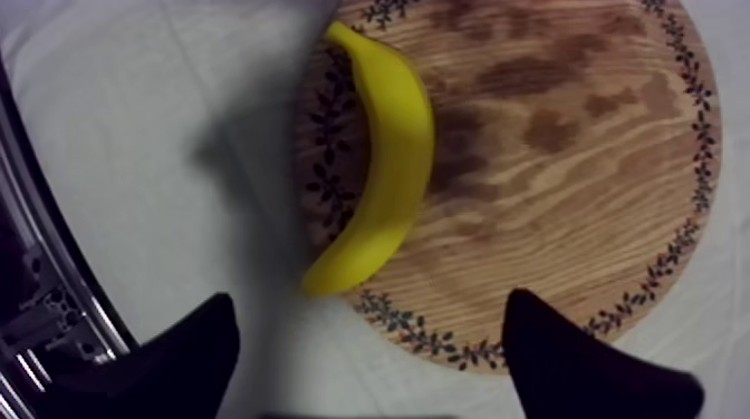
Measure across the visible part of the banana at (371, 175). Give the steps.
True size ~ 12.4 cm
Endpoints: (361, 282), (384, 45)
Size in pixels = sqrt((384 - 361)**2 + (282 - 45)**2) = 238 px
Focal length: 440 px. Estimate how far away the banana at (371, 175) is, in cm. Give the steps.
Distance = focal length * true size / size in pixels = 440 * 12.4 / 238 = 22.9 cm
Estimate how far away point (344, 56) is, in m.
0.22
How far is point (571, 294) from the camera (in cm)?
28.1
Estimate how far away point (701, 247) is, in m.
0.29
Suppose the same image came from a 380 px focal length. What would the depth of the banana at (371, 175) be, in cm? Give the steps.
Distance = focal length * true size / size in pixels = 380 * 12.4 / 238 = 19.8 cm
